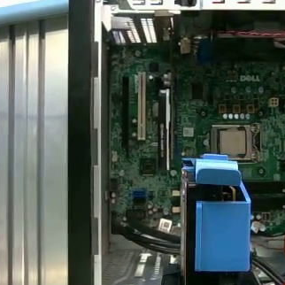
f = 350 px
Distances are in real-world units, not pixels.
point (214, 15) ↔ point (177, 109) distance = 0.161 m
sensor-to-point (177, 109) distance = 0.448 m
point (119, 34) distance from viewpoint = 0.399 m
farther object (point (240, 195) | point (13, 155)) = point (13, 155)
range to point (245, 254) = 0.119 m
deeper of point (11, 10) and point (214, 15) = point (11, 10)
